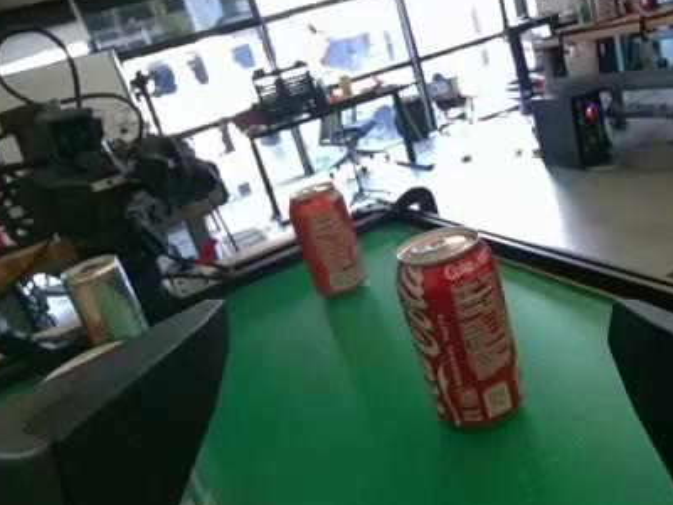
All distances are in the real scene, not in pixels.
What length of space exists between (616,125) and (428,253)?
3.754 metres

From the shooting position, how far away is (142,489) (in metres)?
0.072

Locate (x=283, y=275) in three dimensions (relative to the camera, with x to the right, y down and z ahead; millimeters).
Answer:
(-67, 29, 721)

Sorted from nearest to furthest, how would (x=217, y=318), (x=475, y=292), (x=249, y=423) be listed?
(x=217, y=318), (x=475, y=292), (x=249, y=423)

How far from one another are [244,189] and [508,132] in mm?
2134

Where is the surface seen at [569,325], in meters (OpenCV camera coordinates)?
(0.182, 0.057, 0.411)

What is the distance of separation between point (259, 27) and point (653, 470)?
4.574m

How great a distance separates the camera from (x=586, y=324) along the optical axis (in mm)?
404

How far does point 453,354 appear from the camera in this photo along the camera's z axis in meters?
0.321

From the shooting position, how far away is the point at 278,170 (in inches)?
165.64

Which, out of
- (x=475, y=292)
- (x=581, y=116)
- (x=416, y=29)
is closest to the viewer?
(x=475, y=292)

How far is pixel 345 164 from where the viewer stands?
14.044 feet

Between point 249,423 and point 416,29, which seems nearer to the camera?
point 249,423

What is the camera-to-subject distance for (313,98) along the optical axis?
3.560 metres

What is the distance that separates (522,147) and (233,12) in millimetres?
2488

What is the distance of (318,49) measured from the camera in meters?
4.454

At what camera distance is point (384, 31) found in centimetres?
452.0

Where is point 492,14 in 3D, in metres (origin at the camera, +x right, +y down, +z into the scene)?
(1.356, -2.072, 4.584)

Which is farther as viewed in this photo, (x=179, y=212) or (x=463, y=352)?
(x=179, y=212)

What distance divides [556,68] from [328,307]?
355.7 centimetres

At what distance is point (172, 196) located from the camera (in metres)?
0.661

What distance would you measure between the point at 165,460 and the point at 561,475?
0.880 ft

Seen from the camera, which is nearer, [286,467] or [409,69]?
[286,467]
